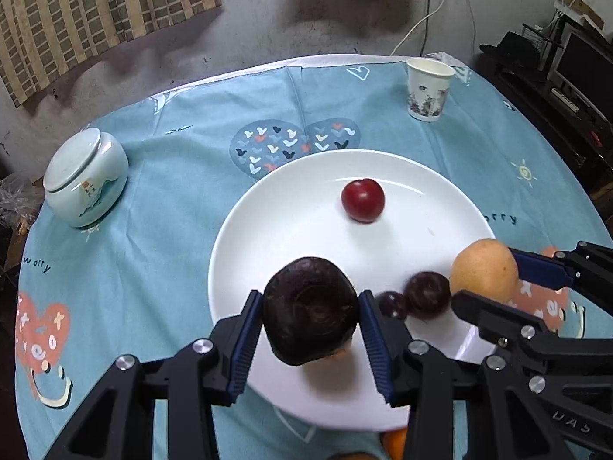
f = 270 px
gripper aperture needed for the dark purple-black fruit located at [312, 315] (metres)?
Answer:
Looks like 0.043 metres.
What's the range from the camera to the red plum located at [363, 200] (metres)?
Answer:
0.233 metres or so.
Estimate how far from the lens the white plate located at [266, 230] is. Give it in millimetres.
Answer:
Close to 244 millimetres.
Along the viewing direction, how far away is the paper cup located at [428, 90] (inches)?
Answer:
Its depth is about 12.0 inches.
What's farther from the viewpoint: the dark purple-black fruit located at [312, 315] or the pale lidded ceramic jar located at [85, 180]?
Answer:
The pale lidded ceramic jar is further.
